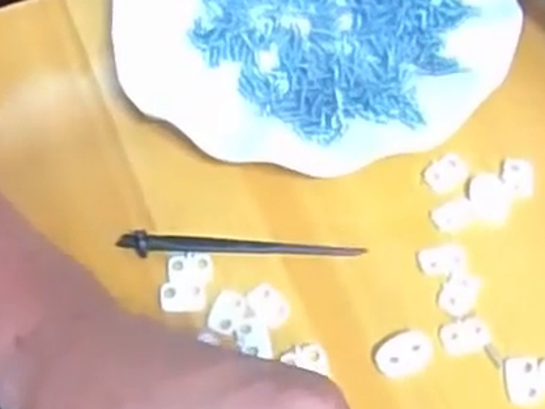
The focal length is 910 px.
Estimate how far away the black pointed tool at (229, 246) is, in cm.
38.8
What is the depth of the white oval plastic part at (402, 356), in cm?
36.0
